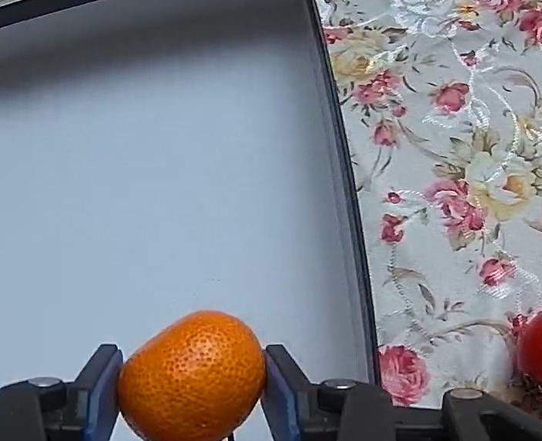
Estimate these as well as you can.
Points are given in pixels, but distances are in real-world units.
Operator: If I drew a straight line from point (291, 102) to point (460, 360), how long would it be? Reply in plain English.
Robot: That's roughly 123 mm.
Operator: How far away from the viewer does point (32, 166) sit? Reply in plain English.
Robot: Roughly 244 mm.
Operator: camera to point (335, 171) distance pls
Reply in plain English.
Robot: Point (335, 171) sits about 217 mm away.
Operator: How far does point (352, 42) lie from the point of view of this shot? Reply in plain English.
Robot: Around 249 mm.
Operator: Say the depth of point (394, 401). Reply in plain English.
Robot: It's 199 mm away.
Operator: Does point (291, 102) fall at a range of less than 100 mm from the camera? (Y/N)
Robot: N
